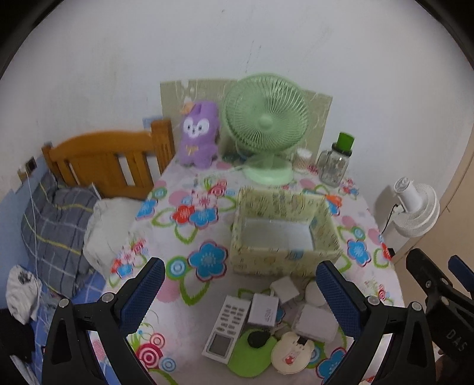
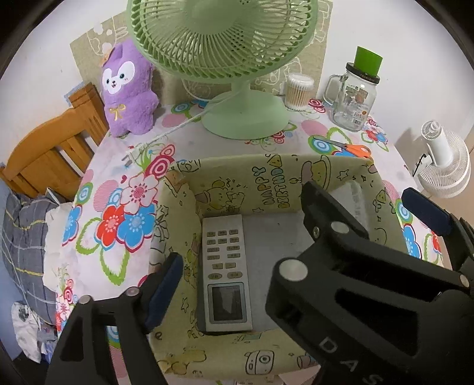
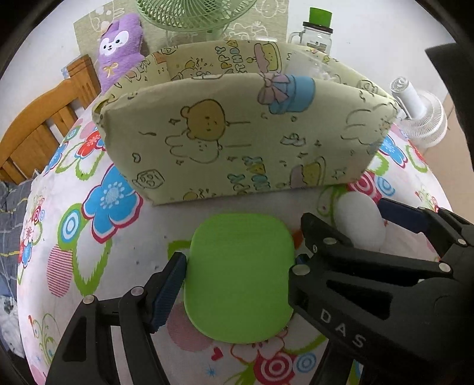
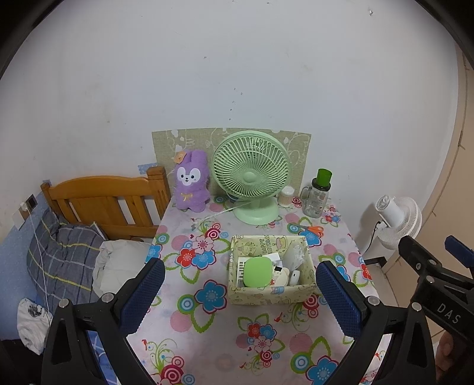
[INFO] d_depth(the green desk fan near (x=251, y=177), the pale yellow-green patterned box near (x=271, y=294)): 11.7 cm
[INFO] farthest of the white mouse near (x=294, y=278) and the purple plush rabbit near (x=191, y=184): The purple plush rabbit
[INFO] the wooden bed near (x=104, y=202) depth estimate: 73.9 cm
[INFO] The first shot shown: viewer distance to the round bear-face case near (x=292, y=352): 22.5 cm
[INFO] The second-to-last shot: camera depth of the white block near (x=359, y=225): 12.0 cm
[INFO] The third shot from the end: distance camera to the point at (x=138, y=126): 31.1 cm
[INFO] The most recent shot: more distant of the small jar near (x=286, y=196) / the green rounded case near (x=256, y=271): The small jar
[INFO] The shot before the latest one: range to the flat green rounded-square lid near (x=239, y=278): 10.8 cm
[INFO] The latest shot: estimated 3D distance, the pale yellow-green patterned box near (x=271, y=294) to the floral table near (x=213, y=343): 18.0 cm
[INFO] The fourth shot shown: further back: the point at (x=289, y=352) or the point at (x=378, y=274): The point at (x=378, y=274)
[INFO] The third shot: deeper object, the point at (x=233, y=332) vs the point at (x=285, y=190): The point at (x=285, y=190)
